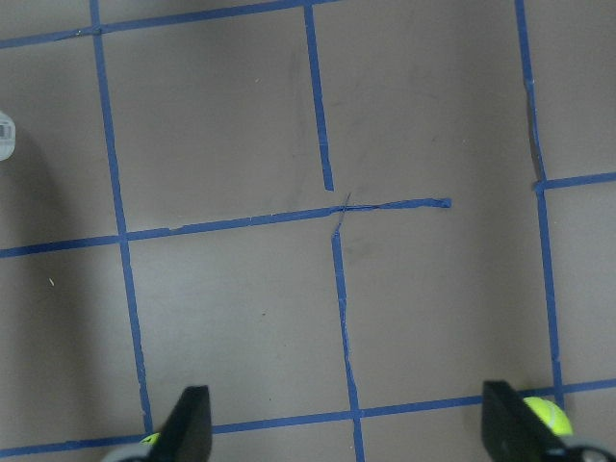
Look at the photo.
Prompt: If I'm looking through this camera, how far away is the point at (93,435)? Report lengths in cm.
Response: Maybe 53.5 centimeters.

Prompt: i need the depth for the point at (510,219)
Report lengths in cm.
Response: It's 51.3 centimeters away.

Prompt: How far is the point at (506,334) away from the point at (510,219)? Report lengths in cm.
Response: That's roughly 13.4 centimeters.

Prompt: Please identify which of the point at (506,334) and the point at (181,415) is nearest the camera.
Response: The point at (181,415) is in front.

